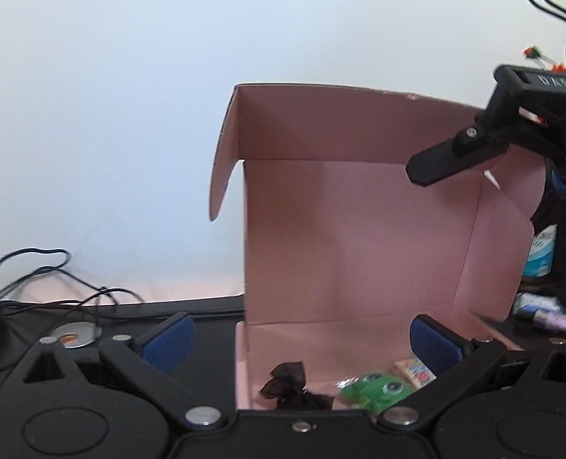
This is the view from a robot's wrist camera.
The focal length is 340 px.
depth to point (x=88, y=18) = 33.8 cm
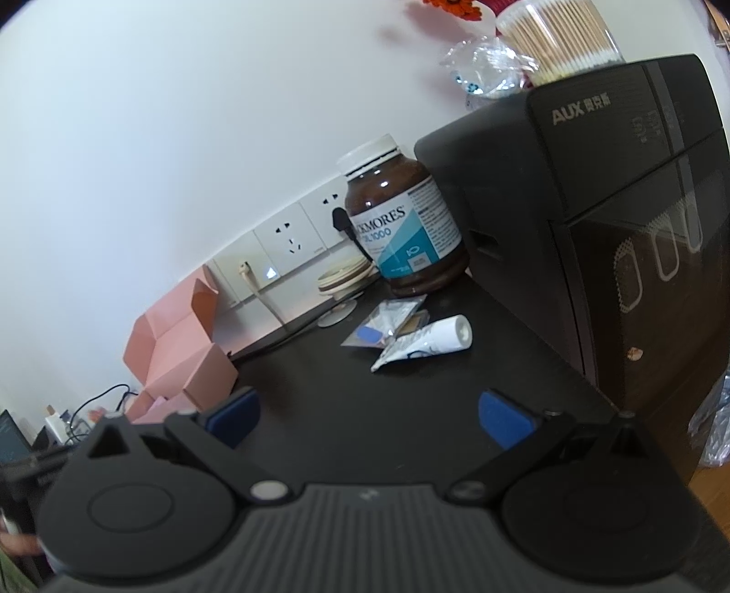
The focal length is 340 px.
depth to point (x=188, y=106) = 41.7 cm
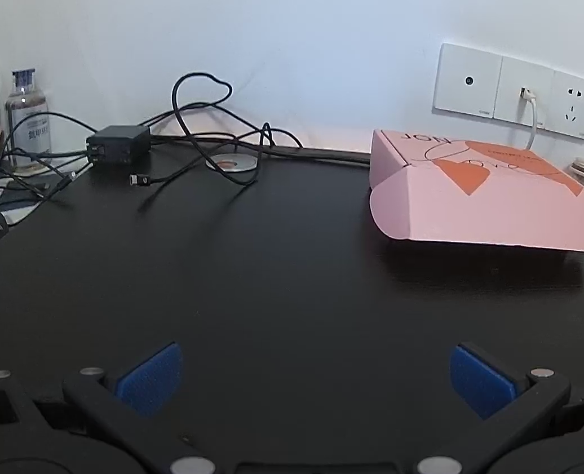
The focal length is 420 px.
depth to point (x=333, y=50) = 48.8 cm
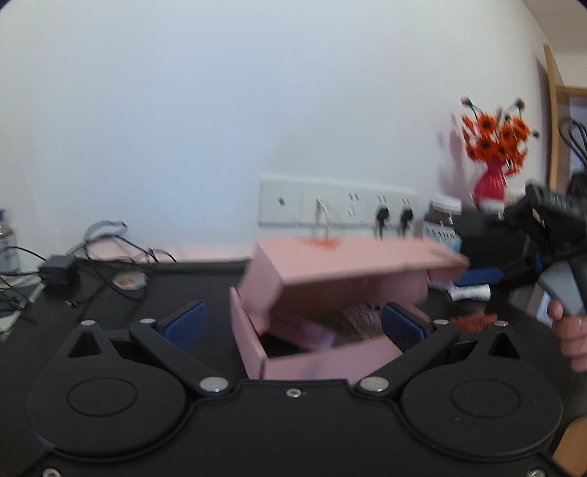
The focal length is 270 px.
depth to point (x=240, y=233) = 53.2 cm
